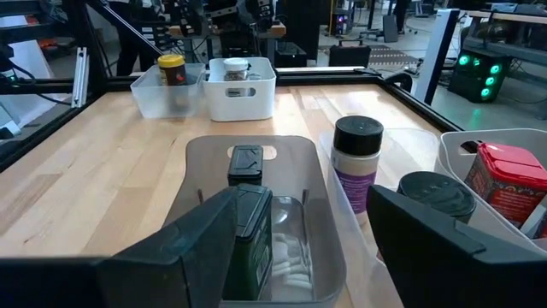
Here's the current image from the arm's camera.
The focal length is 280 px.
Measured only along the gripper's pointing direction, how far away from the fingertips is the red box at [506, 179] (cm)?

12.2 cm

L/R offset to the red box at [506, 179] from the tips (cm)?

Right 19.5 cm

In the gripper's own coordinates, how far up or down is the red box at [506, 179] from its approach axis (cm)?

Down 4.8 cm

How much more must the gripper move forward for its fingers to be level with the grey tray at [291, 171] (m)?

0.206 m

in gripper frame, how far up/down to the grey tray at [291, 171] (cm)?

Down 7.8 cm

